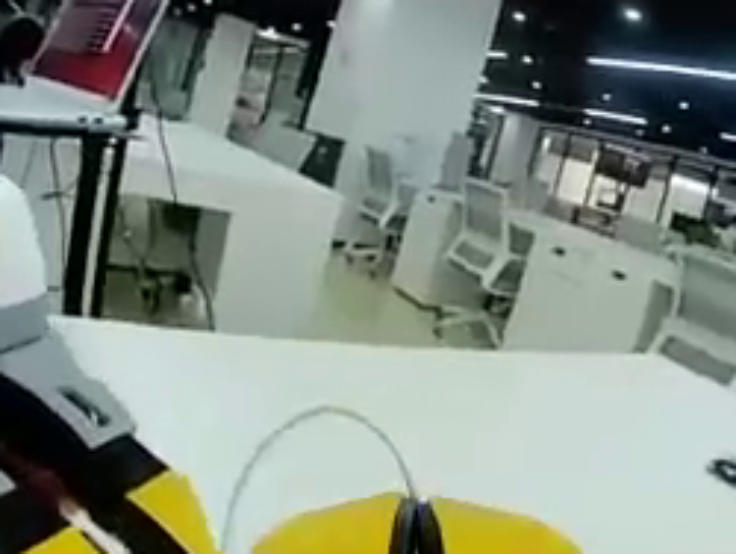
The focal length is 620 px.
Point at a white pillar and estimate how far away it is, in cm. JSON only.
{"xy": [413, 25], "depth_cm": 493.7}
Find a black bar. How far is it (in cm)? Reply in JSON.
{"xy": [95, 157], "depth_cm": 90.9}
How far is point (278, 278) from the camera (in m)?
2.27
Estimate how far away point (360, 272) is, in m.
4.52
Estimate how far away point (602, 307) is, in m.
2.89
